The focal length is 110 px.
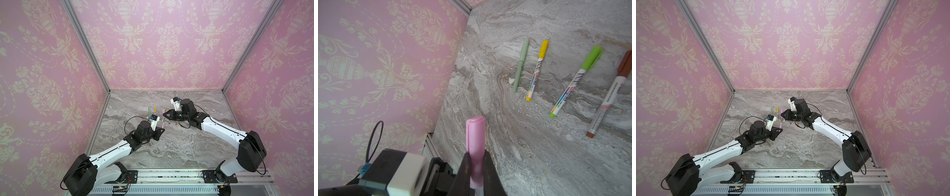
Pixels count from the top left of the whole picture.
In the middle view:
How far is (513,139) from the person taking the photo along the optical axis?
280 millimetres

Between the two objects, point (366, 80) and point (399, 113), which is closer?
point (366, 80)

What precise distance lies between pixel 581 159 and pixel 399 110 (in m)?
0.680

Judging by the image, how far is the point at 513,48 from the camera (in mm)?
340

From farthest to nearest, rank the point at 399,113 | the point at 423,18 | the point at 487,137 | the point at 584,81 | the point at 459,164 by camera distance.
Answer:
the point at 399,113
the point at 423,18
the point at 459,164
the point at 487,137
the point at 584,81

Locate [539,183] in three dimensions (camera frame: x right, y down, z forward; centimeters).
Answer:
(12.8, 16.7, 22.3)

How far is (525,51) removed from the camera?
0.973ft

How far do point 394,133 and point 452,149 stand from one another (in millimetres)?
343

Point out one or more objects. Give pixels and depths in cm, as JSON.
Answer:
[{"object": "sage green pen", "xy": [521, 66], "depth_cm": 29.7}, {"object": "pink cap", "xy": [475, 132], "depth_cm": 8.1}]

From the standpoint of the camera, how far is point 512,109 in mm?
300

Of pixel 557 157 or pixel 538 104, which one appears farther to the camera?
pixel 538 104

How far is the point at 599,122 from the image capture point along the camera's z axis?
0.175 m

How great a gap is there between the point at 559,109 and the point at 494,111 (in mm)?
164

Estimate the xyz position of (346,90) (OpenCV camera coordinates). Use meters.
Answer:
(-0.509, -0.019, 0.434)

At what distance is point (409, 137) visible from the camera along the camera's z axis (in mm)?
620

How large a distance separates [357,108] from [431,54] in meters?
0.387

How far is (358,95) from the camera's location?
45.5cm

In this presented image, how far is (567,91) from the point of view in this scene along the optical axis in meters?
0.213
